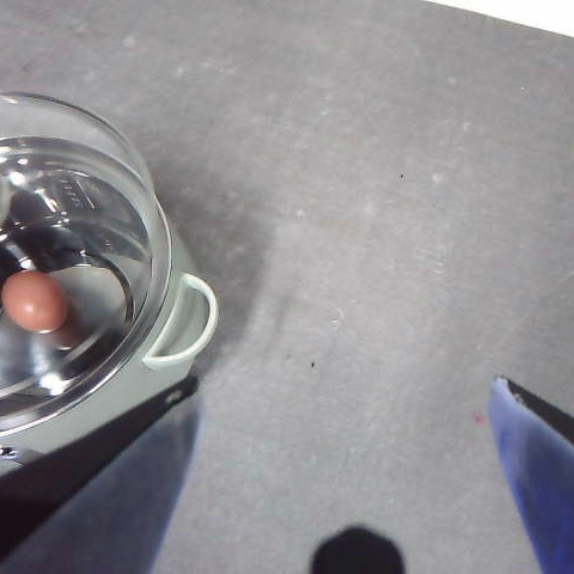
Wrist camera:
1. what's the forward distance to the brown egg at [35, 300] from the fingertips along the tool axis
Say it as you would aloud.
twenty-seven centimetres
2. Should the hand be moved left or right to match up with the pot at [160, 347]?
left
3. In the left-right direction, how far is the brown egg at [35, 300] from the fingers? Say it as you would aloud.
left twenty-four centimetres
4. How far does the arm still need to advance before the fingertips are even with the lid at [65, 239]? Say it as you would aloud.
thirty-five centimetres
5. how far is the pot at [160, 347] in front of gripper along the direction its pointing
Say it as you would aloud.
twenty-two centimetres
6. to reach the lid at [65, 239] do the jaws go right?
no
